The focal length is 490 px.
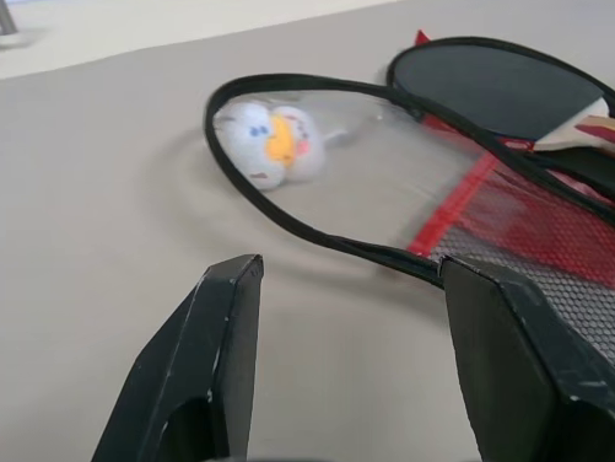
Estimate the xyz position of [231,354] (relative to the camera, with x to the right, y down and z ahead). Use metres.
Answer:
(-0.011, 0.017, 0.067)

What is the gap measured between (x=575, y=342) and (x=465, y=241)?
173 mm

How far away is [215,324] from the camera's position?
0.227ft

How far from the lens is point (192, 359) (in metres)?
0.065

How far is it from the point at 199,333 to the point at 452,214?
203mm

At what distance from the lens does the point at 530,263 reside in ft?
0.743

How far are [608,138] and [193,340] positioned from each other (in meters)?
0.326

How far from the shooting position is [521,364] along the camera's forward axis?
67mm

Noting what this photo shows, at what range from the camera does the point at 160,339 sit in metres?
0.068

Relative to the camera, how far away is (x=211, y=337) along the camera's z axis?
0.221ft

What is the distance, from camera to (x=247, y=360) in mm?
79

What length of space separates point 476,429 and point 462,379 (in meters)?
0.011

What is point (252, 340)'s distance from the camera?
8.6 cm

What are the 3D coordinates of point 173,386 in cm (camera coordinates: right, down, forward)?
(-1.7, 2.0, 6.2)

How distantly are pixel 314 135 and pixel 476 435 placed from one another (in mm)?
220

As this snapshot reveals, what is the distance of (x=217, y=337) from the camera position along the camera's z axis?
67 millimetres

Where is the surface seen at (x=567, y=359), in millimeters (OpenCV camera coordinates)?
(34, 17, 63)
